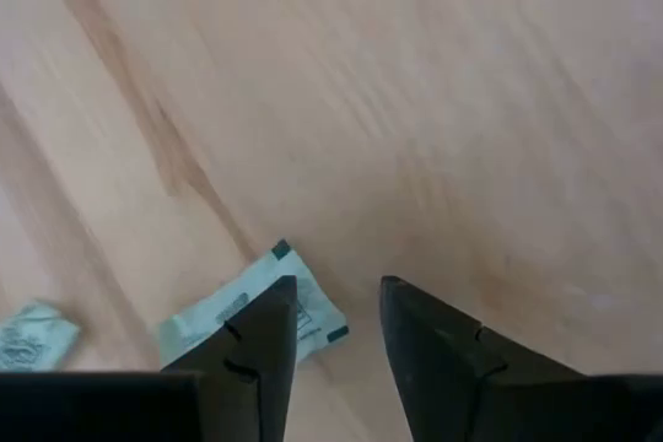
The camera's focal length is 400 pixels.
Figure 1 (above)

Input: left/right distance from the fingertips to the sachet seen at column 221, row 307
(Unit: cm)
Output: Left 3.4 cm.
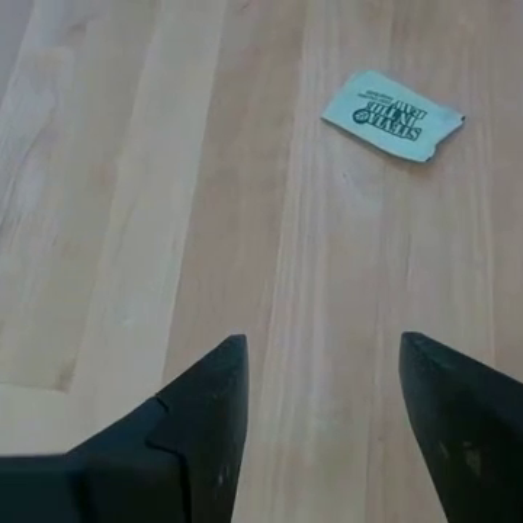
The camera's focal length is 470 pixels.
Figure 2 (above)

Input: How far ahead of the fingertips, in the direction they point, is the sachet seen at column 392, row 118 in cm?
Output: About 13.8 cm.
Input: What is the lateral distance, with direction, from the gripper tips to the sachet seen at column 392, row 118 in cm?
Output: Right 4.5 cm.
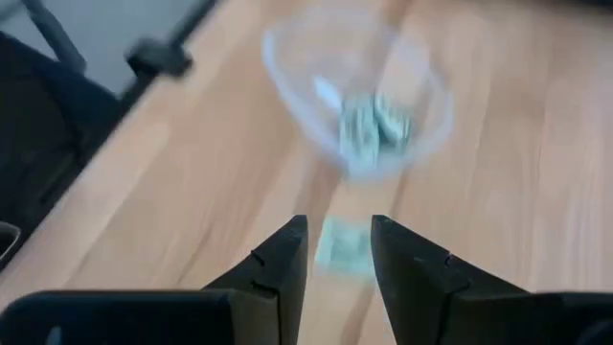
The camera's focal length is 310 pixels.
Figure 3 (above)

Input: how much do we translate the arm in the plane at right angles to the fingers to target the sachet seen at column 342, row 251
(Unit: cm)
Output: Right 1.2 cm, down 6.5 cm.
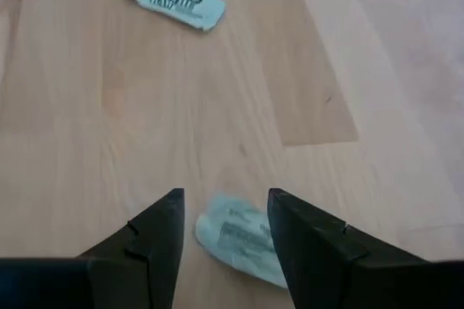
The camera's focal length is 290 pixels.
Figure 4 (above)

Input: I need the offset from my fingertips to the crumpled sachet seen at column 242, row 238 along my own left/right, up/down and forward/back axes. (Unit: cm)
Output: Right 1.0 cm, down 2.7 cm, forward 1.3 cm.
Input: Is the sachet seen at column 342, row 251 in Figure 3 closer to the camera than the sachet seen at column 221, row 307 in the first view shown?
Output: No.
